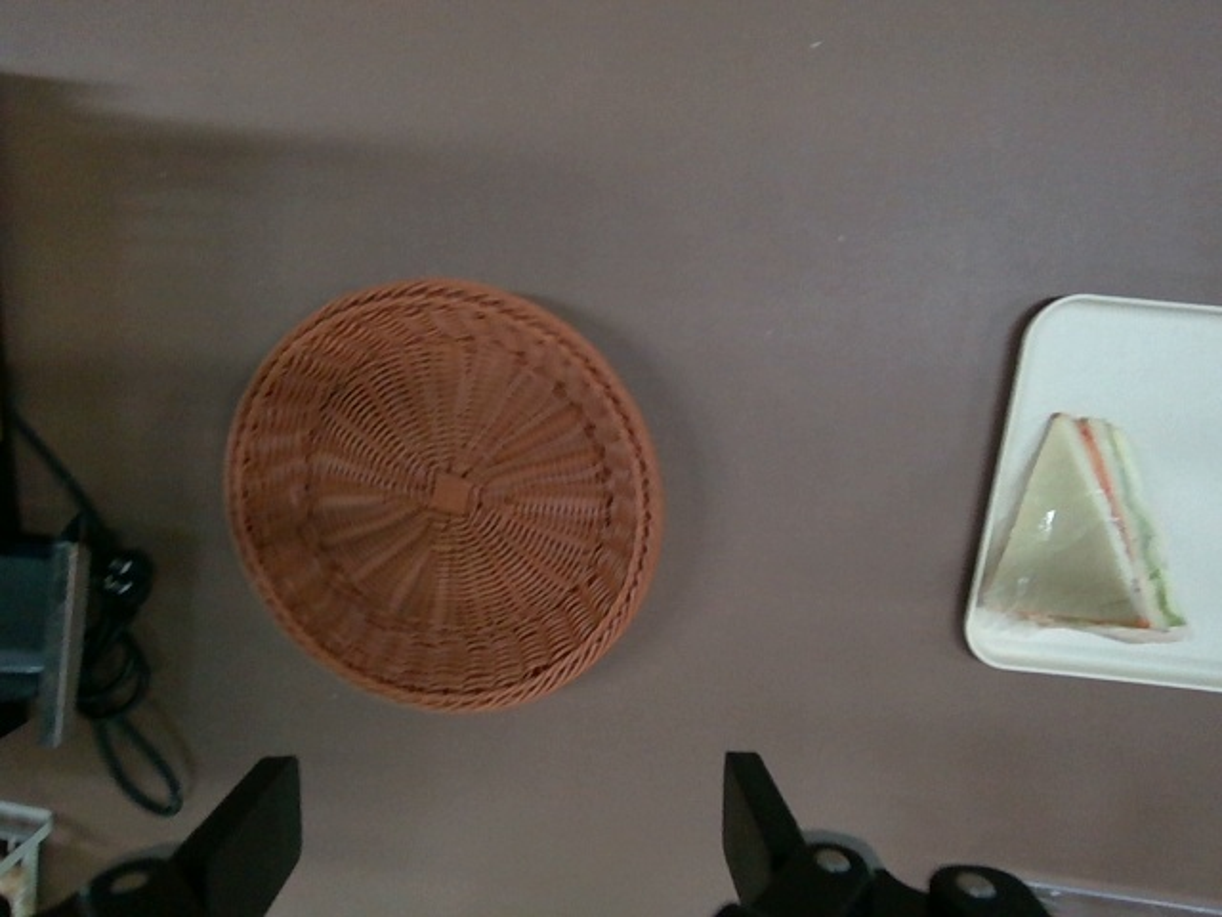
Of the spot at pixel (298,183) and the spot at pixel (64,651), the spot at pixel (64,651) is higher.
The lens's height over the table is 51.7 cm.
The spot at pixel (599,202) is 0.0 cm above the table.
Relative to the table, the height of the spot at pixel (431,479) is 1.6 cm.
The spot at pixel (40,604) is 5.4 cm above the table.
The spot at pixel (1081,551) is 2.4 cm above the table.
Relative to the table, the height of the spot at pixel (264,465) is 3.9 cm.
